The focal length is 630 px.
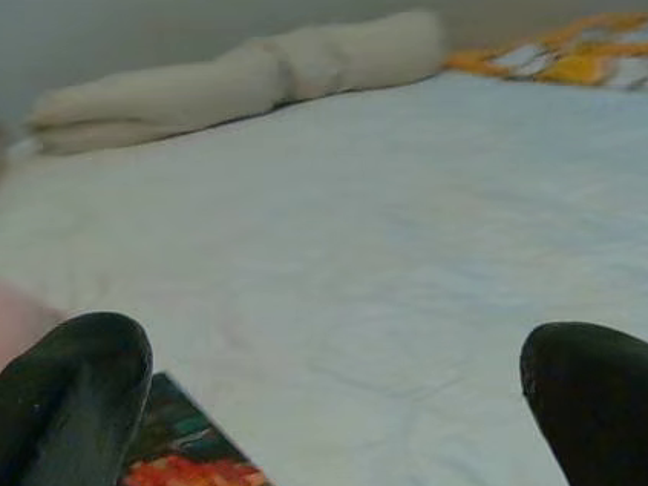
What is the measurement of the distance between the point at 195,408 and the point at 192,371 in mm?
56

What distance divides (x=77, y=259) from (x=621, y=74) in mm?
929

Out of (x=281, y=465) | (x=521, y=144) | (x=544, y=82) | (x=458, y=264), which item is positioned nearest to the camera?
(x=281, y=465)

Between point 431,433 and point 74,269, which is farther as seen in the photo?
point 74,269

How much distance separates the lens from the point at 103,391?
0.268 feet

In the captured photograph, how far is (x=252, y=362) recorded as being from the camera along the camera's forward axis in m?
0.488

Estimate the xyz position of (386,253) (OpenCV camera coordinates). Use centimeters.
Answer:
(6.3, 1.1, 63.7)

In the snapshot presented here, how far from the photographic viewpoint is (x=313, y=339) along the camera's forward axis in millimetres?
510

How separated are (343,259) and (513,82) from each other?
0.752m

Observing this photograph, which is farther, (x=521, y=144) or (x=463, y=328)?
(x=521, y=144)

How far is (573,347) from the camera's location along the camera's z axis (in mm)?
93

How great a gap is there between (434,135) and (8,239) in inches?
24.76

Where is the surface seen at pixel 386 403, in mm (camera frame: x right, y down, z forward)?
(43, 111, 426)

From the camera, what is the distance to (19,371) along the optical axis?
7.4 centimetres

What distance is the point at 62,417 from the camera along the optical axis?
0.067 meters

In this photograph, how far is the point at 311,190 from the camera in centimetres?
83.0

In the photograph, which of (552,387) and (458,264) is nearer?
(552,387)

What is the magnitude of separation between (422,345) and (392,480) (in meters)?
0.140

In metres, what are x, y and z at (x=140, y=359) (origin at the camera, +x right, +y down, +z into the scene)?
(-0.029, 0.018, 0.097)

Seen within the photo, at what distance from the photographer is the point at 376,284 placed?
22.94 inches

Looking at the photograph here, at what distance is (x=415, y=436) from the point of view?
15.55 inches

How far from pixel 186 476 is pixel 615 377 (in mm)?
330

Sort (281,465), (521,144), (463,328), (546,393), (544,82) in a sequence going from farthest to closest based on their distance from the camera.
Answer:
(544,82) > (521,144) > (463,328) > (281,465) > (546,393)
